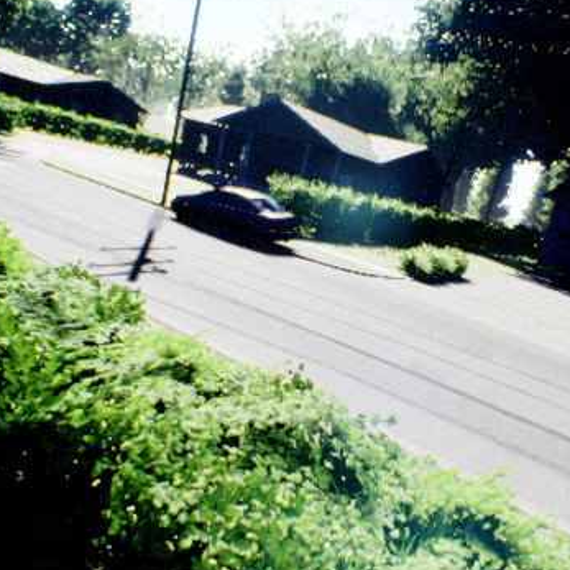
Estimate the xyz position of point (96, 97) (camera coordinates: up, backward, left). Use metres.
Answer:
(20.97, -63.77, 20.50)

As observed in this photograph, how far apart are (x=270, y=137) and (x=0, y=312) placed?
123 ft

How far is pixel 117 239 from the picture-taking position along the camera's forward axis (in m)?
14.9

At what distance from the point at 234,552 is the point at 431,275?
61.0 ft

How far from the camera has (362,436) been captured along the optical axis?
2.69 meters

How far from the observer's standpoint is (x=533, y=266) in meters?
39.1

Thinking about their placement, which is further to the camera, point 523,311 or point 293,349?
point 523,311

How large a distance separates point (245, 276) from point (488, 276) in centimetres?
1671

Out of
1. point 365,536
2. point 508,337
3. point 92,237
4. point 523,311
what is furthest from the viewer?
point 523,311

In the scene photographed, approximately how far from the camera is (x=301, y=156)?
39.9 metres

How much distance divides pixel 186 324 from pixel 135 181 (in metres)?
21.7

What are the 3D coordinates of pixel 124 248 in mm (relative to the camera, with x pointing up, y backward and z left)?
(886, -13923, 3850)

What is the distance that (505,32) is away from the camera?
147 feet

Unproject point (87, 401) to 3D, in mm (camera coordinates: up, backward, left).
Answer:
(-613, -2966, 1001)

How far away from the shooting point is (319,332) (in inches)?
411

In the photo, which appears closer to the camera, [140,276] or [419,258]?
[140,276]

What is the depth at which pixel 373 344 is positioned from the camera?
1040 cm

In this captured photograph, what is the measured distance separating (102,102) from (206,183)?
29890 millimetres

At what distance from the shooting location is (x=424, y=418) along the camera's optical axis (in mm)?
7433

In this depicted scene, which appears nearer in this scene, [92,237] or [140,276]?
[140,276]

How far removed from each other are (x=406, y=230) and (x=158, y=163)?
91.3 ft

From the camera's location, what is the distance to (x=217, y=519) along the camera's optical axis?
219 cm

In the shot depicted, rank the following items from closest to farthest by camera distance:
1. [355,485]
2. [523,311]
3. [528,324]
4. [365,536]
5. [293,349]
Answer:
[365,536]
[355,485]
[293,349]
[528,324]
[523,311]
